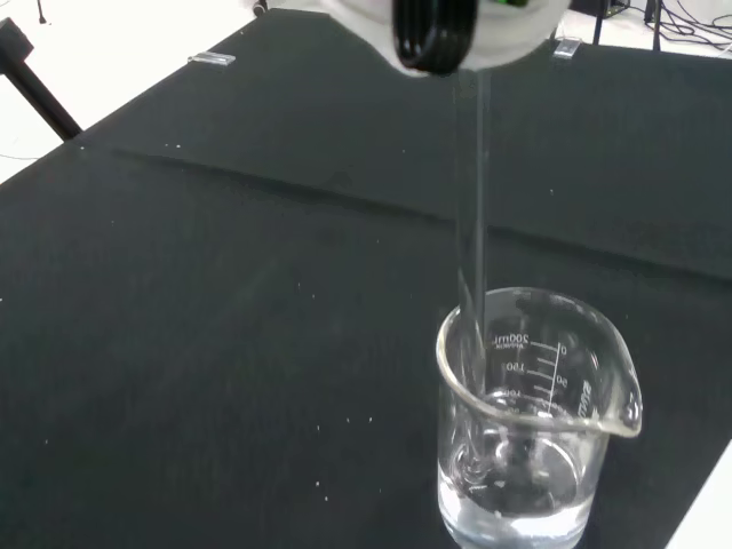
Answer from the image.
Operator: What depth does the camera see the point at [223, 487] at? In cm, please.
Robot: About 32.3 cm
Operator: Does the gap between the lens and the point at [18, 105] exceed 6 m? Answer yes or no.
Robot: No
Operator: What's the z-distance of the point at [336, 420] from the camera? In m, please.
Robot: About 0.349 m
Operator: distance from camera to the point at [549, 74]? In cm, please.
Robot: About 64.0 cm
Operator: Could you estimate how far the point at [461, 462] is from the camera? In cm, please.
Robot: About 26.5 cm
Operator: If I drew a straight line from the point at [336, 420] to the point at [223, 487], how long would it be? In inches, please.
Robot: About 2.5 in
